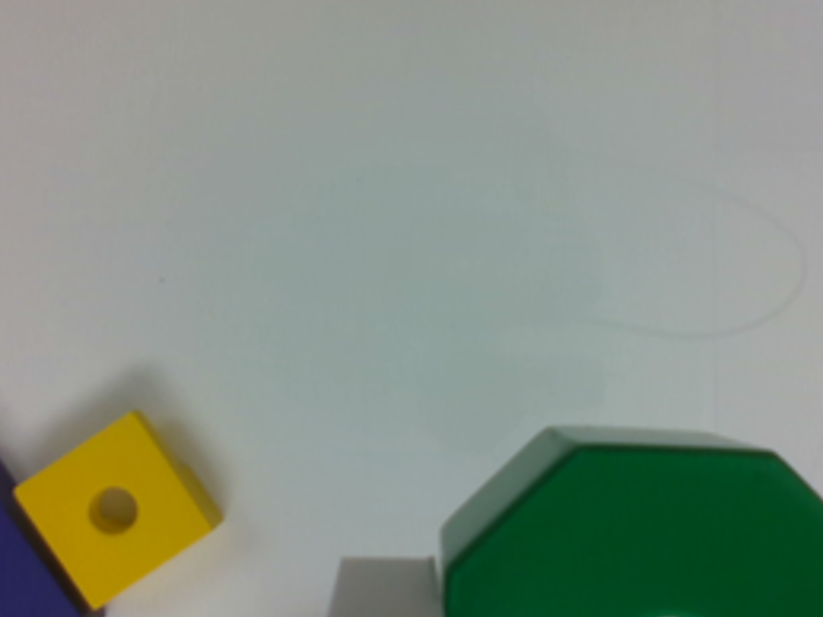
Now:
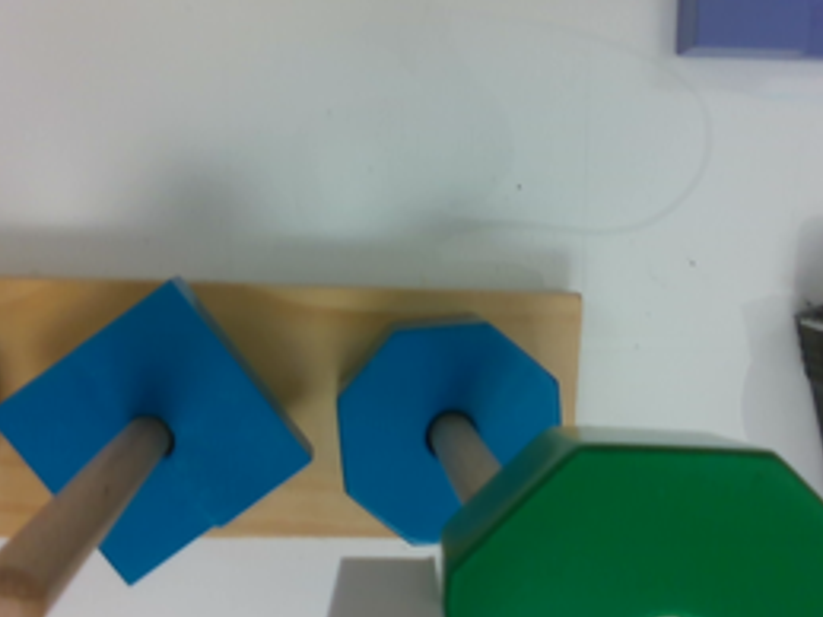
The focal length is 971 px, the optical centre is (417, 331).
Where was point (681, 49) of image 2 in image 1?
out of view
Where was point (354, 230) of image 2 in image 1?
out of view
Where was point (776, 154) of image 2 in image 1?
out of view
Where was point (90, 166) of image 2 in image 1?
hidden
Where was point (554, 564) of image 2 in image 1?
moved
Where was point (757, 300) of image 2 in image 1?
out of view
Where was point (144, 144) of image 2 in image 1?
hidden
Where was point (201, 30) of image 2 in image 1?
hidden
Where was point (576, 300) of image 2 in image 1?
out of view
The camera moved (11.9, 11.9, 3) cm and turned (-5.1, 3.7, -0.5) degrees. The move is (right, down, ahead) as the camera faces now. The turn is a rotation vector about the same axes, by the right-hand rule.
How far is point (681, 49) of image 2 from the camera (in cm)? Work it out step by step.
Same point in image 1: out of view, so can't triangulate
Depth ≈ 33.9 cm
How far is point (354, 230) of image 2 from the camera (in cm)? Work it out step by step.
Same point in image 1: out of view, so can't triangulate
Depth ≈ 34.3 cm
